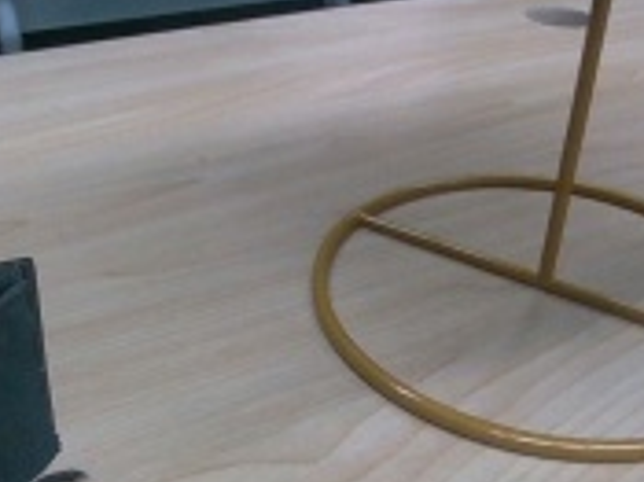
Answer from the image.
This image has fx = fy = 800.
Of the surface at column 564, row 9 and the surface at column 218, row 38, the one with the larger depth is the surface at column 564, row 9.
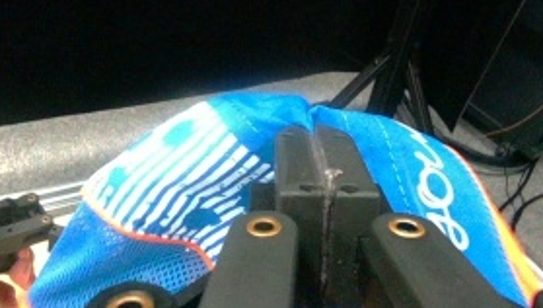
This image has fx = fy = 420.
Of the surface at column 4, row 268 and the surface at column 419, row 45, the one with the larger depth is the surface at column 419, row 45.
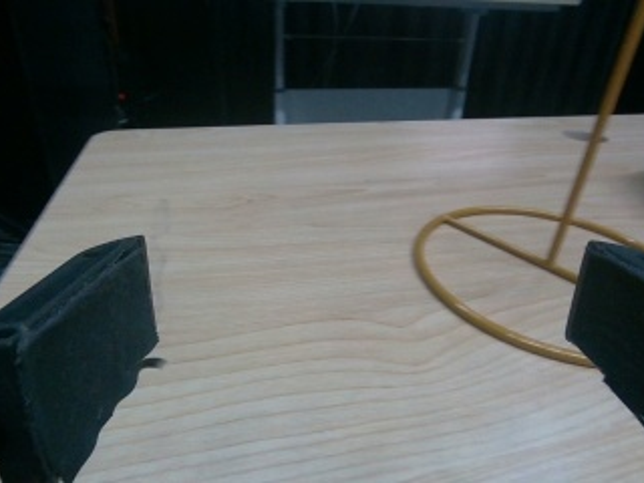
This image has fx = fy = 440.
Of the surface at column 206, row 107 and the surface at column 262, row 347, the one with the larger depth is the surface at column 206, row 107.
